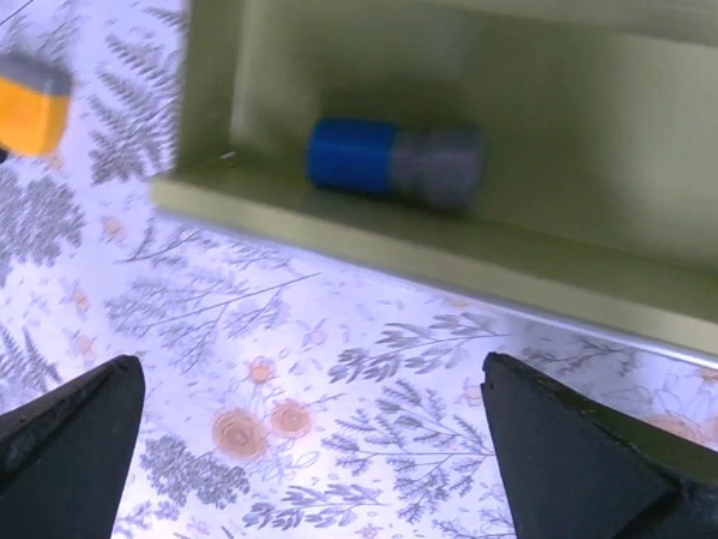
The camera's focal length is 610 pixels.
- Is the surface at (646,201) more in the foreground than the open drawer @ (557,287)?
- no
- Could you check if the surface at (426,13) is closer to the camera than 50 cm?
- yes
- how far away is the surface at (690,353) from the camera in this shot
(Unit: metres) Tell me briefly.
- The surface at (690,353) is at a depth of 0.203 m.
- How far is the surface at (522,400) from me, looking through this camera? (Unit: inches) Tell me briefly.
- The surface at (522,400) has a depth from the camera of 4.8 in.
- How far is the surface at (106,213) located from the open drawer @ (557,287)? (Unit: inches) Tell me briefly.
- The Euclidean distance from the surface at (106,213) to the open drawer @ (557,287) measures 11.5 in.
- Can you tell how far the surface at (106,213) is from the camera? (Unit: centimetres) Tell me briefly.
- Seen from the camera, the surface at (106,213) lies at a depth of 38.1 cm.
